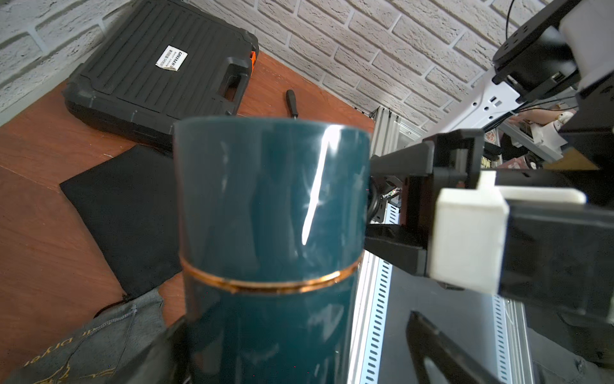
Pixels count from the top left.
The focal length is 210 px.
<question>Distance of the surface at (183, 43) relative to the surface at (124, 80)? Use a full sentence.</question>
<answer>A string stretched from the surface at (124, 80) to the surface at (183, 43) would measure 15.1 cm.</answer>
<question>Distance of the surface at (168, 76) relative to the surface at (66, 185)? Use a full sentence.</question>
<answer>A string stretched from the surface at (66, 185) to the surface at (168, 76) would measure 26.5 cm.</answer>
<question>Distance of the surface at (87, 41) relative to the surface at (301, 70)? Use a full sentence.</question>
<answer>A string stretched from the surface at (301, 70) to the surface at (87, 41) would measure 54.1 cm.</answer>
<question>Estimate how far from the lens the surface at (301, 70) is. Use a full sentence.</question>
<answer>The surface at (301, 70) sits 71.5 cm from the camera.</answer>
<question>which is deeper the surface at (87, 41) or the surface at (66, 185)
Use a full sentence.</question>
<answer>As for the surface at (87, 41) and the surface at (66, 185), the farther away is the surface at (87, 41).</answer>
